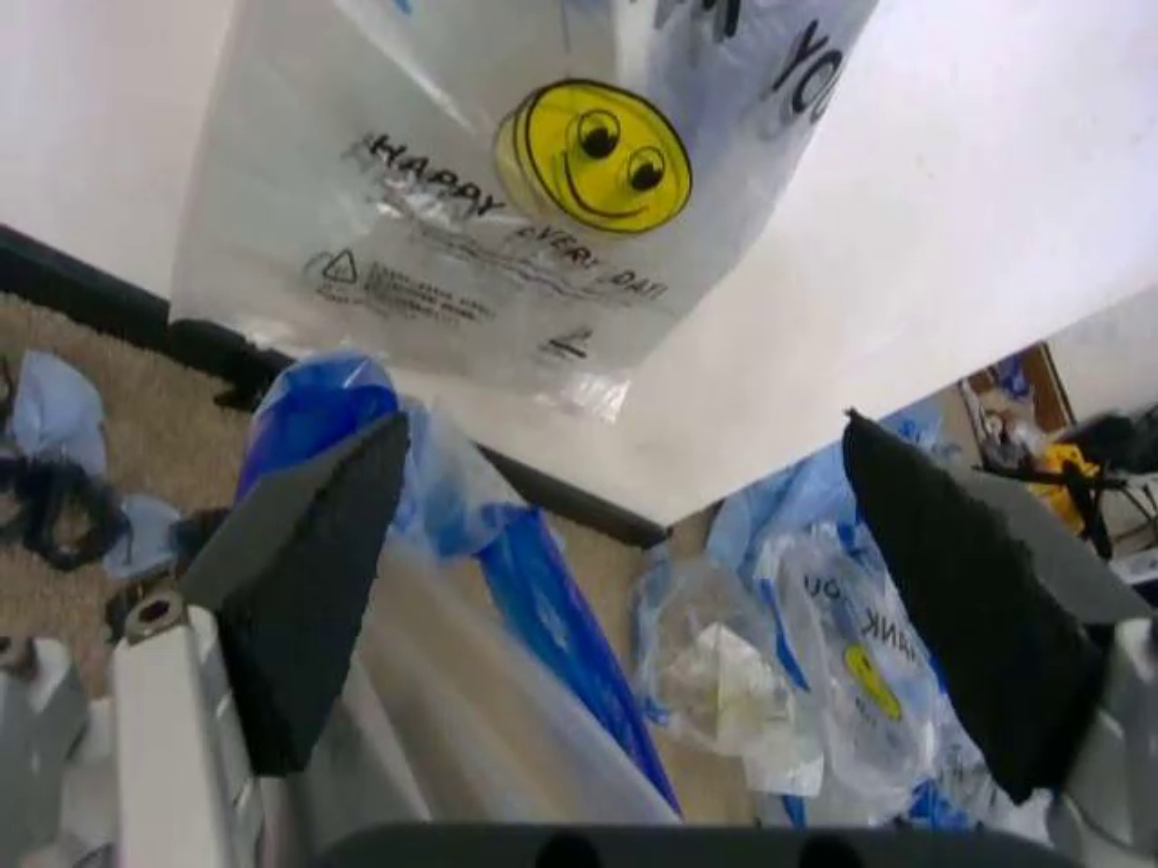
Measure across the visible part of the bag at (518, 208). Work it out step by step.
Actual span ≈ 32.9 cm
Opposite edges: (189, 208), (769, 208)
Span in the image = 769 - 189 = 580 px
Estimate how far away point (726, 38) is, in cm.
27.3
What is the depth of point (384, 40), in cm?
24.2
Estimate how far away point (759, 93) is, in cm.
29.6
